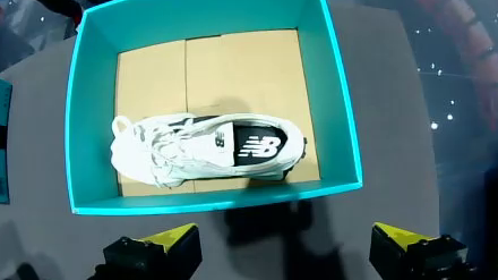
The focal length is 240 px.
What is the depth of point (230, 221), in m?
0.370
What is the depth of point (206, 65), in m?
0.391
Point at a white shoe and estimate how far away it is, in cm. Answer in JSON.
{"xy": [206, 147], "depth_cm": 28.2}
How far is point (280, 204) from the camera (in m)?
0.388
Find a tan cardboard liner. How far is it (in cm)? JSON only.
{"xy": [246, 68], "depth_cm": 40.3}
